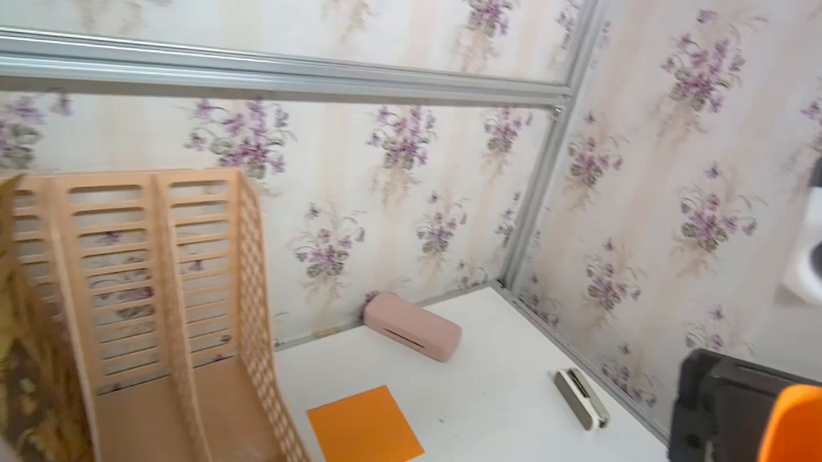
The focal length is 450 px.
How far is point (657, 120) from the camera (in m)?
0.760
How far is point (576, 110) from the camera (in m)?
0.868
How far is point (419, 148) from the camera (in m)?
0.722
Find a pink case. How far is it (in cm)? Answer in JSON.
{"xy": [412, 329], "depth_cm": 74.7}
